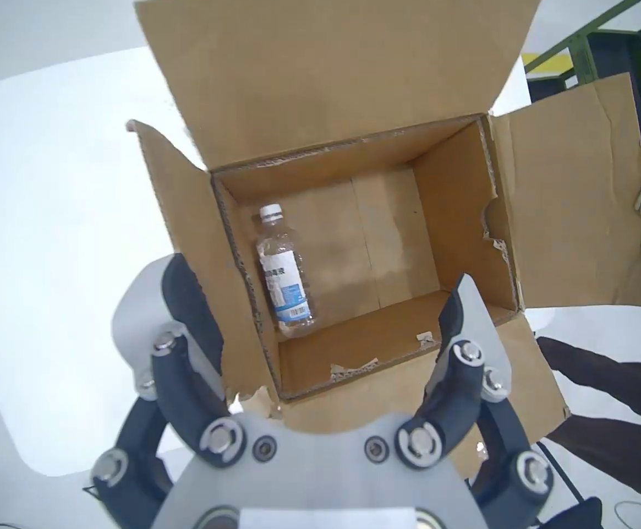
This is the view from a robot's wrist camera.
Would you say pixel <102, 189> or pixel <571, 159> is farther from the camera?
pixel <102, 189>
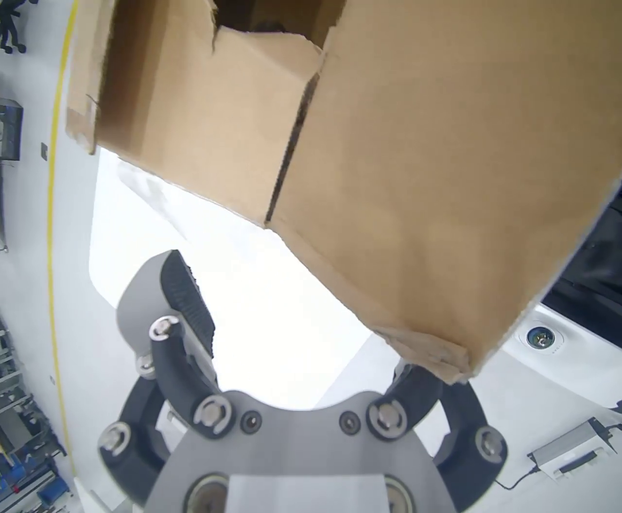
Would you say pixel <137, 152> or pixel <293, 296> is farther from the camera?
pixel <293, 296>
